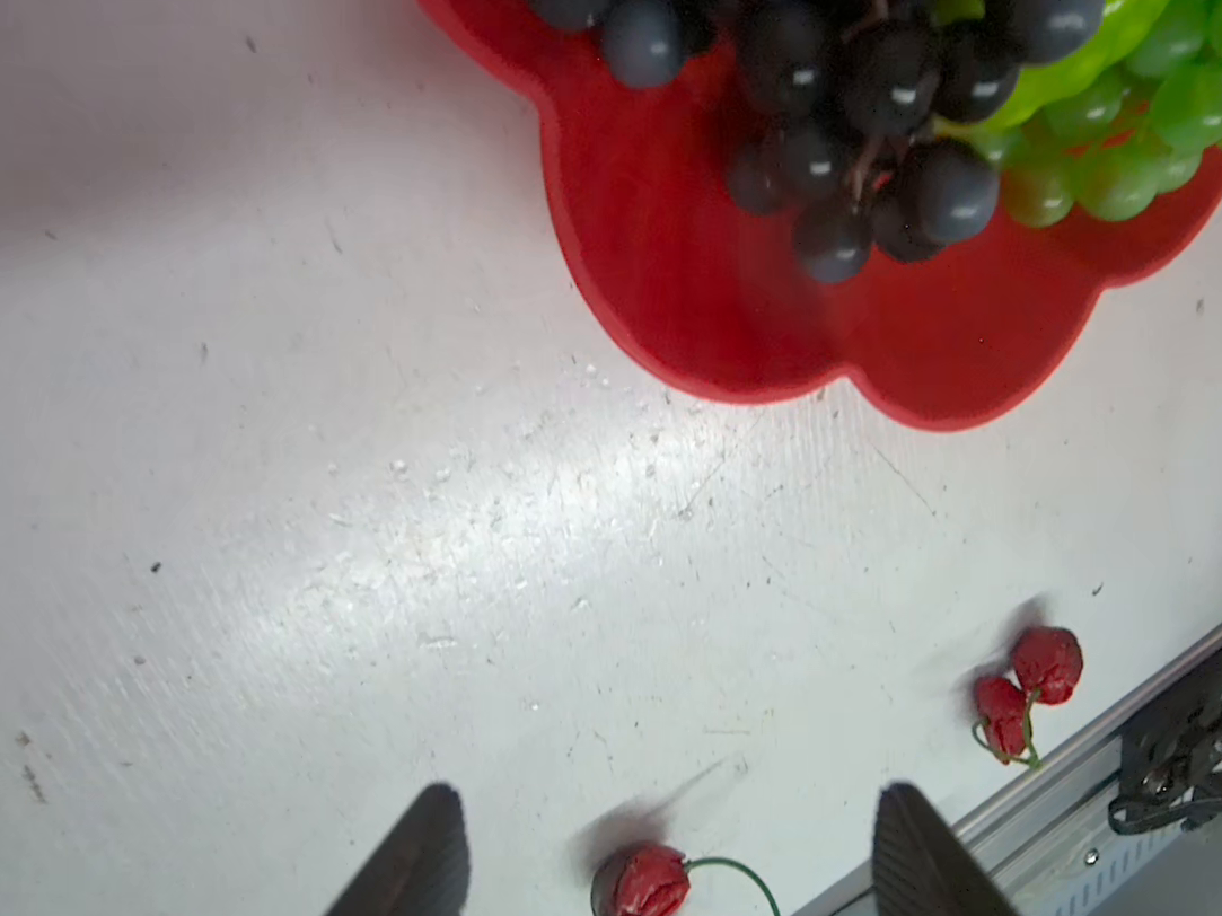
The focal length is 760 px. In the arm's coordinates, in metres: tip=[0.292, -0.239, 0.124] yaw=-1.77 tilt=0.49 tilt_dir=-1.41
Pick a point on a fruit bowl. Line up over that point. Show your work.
Fruit bowl: pixel (946, 341)
Going straight down, the gripper lands at: (457, 491)
Error right in the image ≈ 0.124 m
Error up in the image ≈ 0.031 m
Image right, in the arm's axes = (cos(yaw), sin(yaw)) = (cos(-1.77), sin(-1.77)) = (-0.198, -0.980)
Image up, in the arm's axes = (-sin(yaw), cos(yaw)) = (0.980, -0.198)
Move = error right × image right + error up × image up = 0.124 × (-0.198, -0.980) + 0.031 × (0.980, -0.198) = (0.006, -0.128) m
Target = tip + move = (0.292, -0.239) + (0.006, -0.128) = (0.298, -0.367) m
Distance to move = √(0.006² + (-0.128)²) = 0.128 m
Lined up already (within 0.02 m)? 0.128 ≥ 0.02, so no
